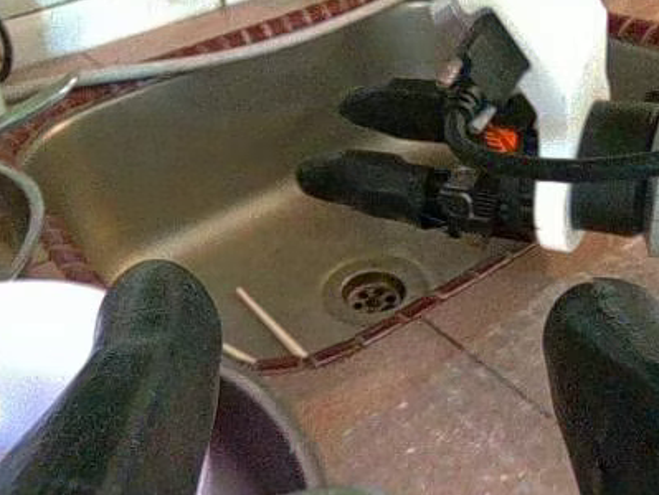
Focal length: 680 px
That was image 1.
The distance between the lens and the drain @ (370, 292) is 522 mm.
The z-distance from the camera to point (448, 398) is 225 mm.
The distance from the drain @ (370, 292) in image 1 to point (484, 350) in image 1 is 283 mm.
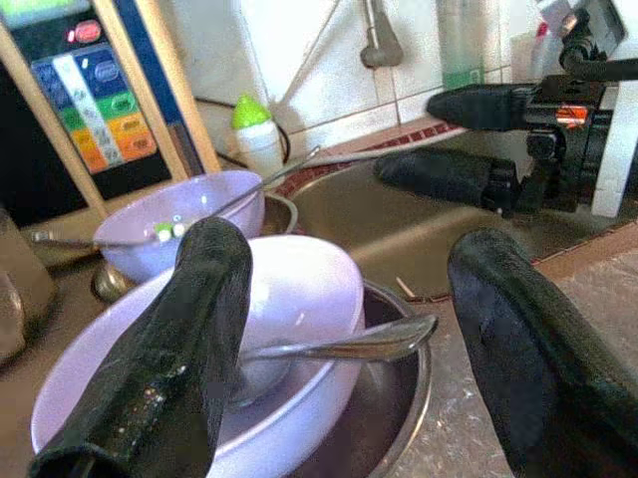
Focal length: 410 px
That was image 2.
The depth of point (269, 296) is 239 mm.
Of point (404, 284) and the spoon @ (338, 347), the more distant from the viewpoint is point (404, 284).
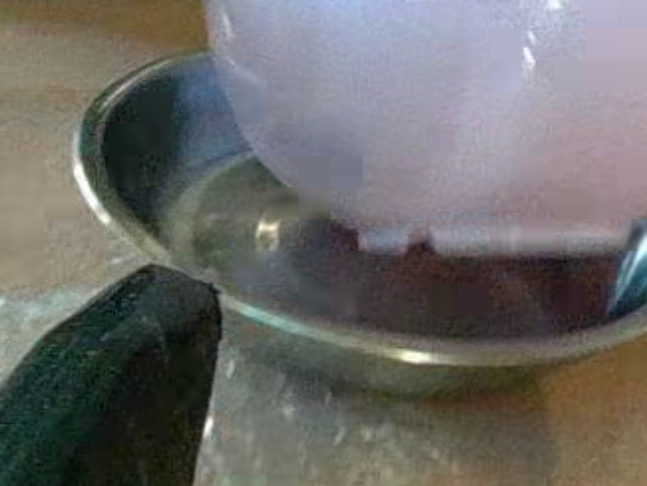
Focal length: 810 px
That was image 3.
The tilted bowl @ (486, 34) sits 141 mm from the camera.
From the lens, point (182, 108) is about 237 mm away.
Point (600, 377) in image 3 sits 198 mm from the camera.
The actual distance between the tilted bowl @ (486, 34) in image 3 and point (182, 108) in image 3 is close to 118 mm.
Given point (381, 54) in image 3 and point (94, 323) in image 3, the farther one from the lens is point (381, 54) in image 3.
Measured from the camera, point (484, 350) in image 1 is 240 mm away.
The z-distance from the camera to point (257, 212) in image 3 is 238 mm.
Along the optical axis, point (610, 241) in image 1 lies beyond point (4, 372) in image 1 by 93 mm.
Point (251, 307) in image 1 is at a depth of 512 mm.
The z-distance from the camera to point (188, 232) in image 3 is 222 mm.
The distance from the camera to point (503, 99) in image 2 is 217 mm.
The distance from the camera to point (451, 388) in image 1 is 228 mm.
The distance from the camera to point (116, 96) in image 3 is 218 mm.
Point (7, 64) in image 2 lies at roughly 338 mm from the camera.
